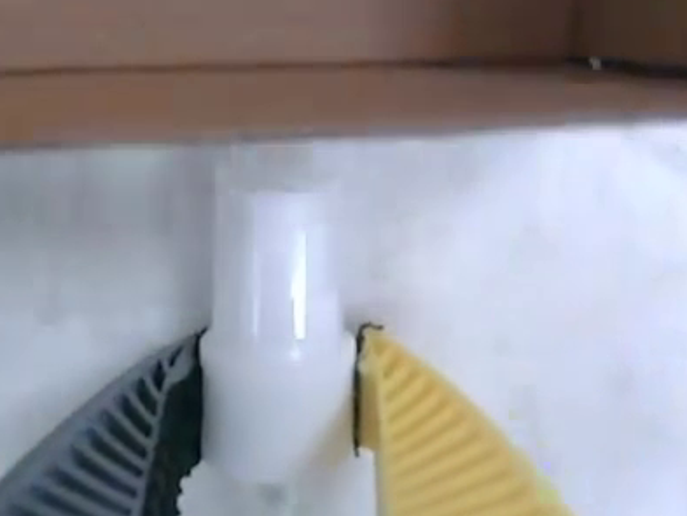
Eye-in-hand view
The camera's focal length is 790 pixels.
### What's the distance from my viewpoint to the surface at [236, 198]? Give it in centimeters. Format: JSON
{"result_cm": 11.1}

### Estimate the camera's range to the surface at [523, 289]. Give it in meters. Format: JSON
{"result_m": 0.139}

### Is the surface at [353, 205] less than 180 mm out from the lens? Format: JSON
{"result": true}

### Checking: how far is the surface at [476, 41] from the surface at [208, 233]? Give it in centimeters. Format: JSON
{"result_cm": 5.3}

